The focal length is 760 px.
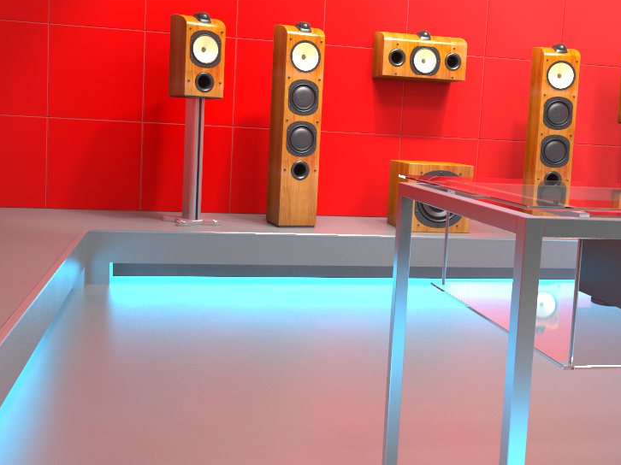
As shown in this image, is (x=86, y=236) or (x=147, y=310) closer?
(x=147, y=310)

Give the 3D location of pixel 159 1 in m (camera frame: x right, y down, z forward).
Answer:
(-0.83, -1.27, 4.16)

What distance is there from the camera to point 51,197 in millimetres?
4213

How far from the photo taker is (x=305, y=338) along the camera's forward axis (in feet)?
9.17

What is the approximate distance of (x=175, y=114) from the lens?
4.26m

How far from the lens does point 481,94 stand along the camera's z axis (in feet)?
15.0

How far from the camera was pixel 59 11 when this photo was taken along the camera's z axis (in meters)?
4.08

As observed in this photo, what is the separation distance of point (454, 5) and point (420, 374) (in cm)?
275

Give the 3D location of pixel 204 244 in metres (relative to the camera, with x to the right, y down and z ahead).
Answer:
(-0.50, 0.06, 3.61)

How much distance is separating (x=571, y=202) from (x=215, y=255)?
273cm

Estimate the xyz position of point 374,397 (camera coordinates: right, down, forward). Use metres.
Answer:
(0.19, 0.48, 2.22)

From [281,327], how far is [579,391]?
3.68 ft

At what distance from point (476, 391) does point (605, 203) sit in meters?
1.39

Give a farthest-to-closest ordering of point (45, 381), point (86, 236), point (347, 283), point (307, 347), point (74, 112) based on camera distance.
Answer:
point (74, 112), point (347, 283), point (86, 236), point (307, 347), point (45, 381)

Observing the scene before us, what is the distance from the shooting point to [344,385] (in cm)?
231

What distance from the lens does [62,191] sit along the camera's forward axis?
422cm

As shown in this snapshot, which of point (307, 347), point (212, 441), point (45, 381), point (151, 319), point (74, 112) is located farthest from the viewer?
point (74, 112)

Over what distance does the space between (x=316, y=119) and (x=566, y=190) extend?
2.69 metres

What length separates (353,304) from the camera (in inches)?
132

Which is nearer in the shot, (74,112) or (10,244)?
(10,244)

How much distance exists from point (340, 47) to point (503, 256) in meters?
1.53

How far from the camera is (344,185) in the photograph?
14.7 ft

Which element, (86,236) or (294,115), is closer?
(86,236)
